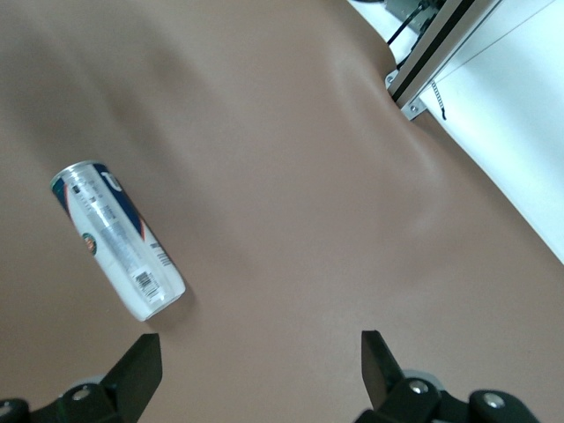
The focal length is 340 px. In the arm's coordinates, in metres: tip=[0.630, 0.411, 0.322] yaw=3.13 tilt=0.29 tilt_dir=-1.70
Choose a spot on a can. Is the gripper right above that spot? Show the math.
Can: pixel (132, 257)
Where the gripper would land: (266, 295)
Offset right in the picture ≈ -0.163 m
Offset up in the picture ≈ 0.051 m
Picture right, in the arm's axes = (cos(yaw), sin(yaw)) = (cos(3.13), sin(3.13)) = (-1.000, 0.012)
Picture up, in the arm's axes = (-sin(yaw), cos(yaw)) = (-0.012, -1.000)
Move = offset right · picture right + offset up · picture up = -0.163 · (-1.000, 0.012) + 0.051 · (-0.012, -1.000) = (0.162, -0.053) m
Target = tip + move = (0.630, 0.411) + (0.162, -0.053) = (0.792, 0.358) m
Length of the move = √(0.162² + (-0.053)²) = 0.170 m
Lined up (within 0.02 m)? 0.170 ≥ 0.02, so no
